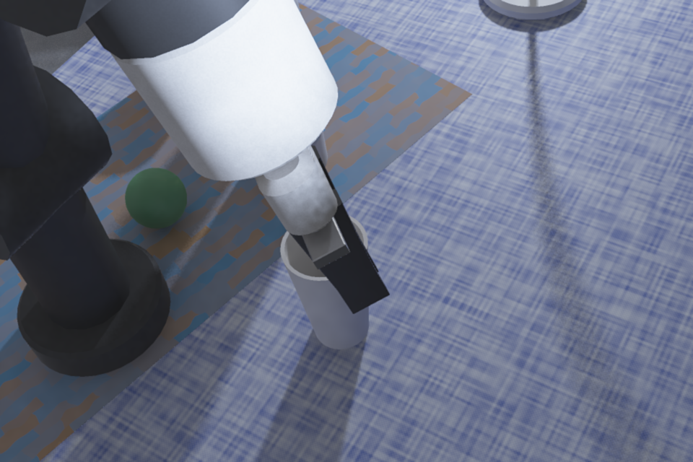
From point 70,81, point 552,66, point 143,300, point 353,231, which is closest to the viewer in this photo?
point 353,231

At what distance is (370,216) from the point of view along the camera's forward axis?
2.700 feet

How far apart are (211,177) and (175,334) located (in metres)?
0.42

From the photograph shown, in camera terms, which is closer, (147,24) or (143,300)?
(147,24)

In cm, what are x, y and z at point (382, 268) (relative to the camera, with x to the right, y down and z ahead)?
(3.1, 3.3, 78.4)

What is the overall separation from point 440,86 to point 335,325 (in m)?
0.33

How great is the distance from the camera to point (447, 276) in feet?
2.53

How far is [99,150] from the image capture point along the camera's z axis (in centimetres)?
63.9

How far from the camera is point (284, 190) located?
0.36 metres

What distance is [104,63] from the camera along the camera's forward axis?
1.01 meters

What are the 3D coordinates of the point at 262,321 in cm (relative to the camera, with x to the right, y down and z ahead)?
(-7.2, 7.8, 76.3)

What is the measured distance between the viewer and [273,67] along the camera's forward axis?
0.34 m

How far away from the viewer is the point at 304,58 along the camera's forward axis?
0.35 meters

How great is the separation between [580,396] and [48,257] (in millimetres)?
416

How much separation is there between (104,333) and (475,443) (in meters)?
0.31

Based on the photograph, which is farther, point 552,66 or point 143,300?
point 552,66

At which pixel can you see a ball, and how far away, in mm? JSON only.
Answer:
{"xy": [156, 198], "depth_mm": 802}

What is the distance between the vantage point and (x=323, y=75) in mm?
363
